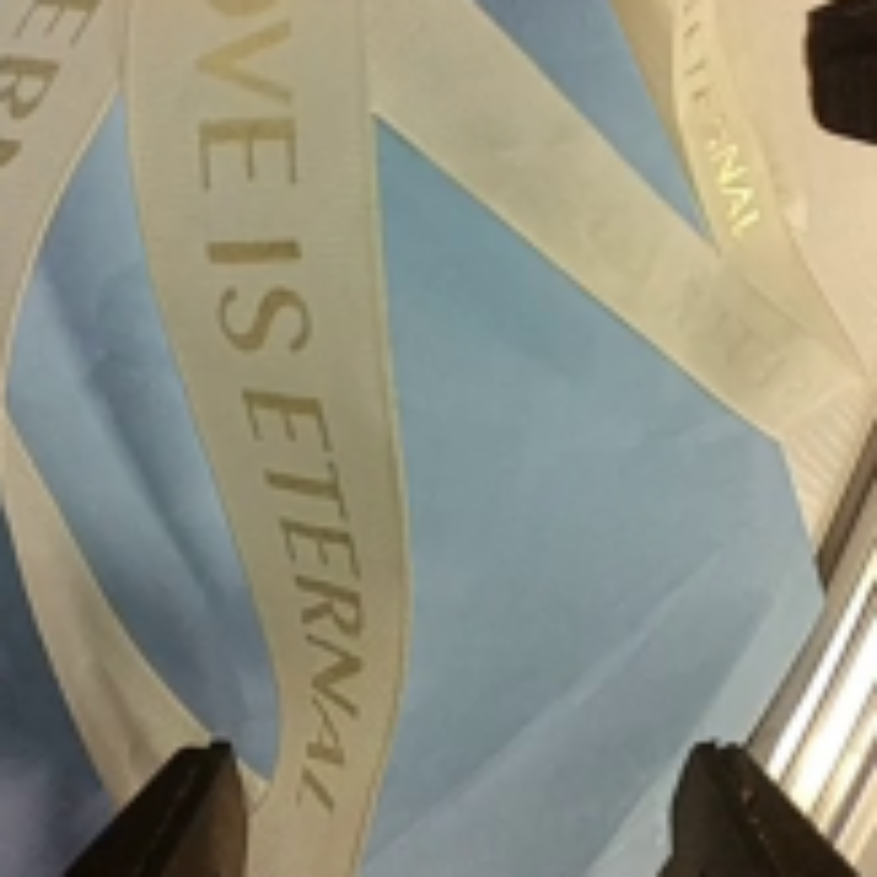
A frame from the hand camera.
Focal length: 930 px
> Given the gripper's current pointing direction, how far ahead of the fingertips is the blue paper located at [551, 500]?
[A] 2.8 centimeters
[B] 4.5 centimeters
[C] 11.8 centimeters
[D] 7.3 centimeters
[D]
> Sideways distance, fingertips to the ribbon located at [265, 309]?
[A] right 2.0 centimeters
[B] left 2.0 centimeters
[B]
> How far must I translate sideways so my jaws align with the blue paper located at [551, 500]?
right 1.4 centimeters
